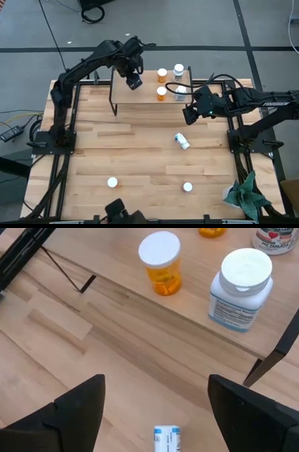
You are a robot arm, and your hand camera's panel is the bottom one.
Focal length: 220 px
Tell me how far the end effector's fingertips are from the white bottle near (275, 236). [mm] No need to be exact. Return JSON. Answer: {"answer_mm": 240}
